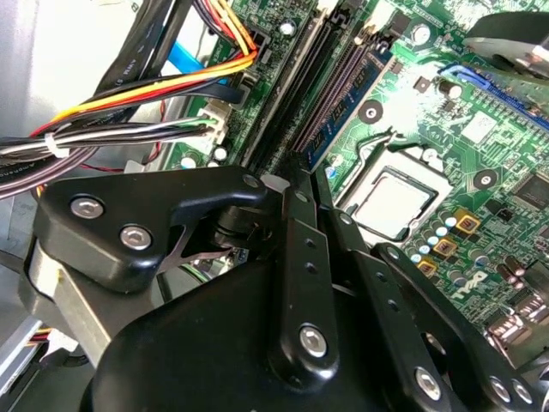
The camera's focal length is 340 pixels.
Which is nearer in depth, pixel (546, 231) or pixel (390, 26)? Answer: pixel (390, 26)
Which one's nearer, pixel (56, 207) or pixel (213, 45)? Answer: pixel (56, 207)
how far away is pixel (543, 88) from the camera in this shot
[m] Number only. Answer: 0.103
